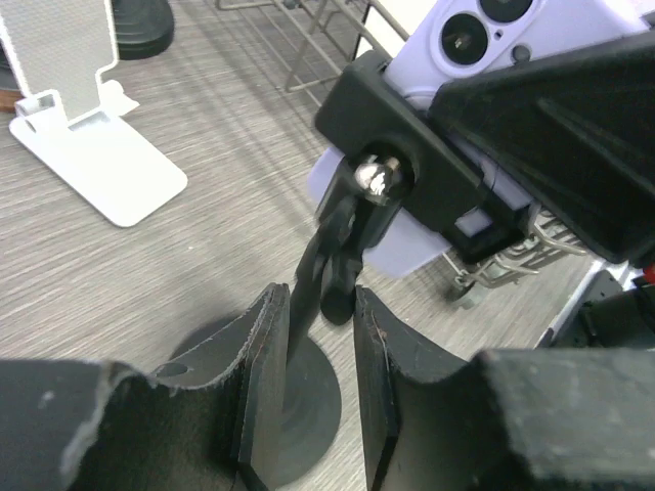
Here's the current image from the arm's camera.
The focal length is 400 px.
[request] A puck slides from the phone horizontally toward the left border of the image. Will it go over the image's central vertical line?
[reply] yes
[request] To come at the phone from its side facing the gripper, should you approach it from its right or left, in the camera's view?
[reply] left
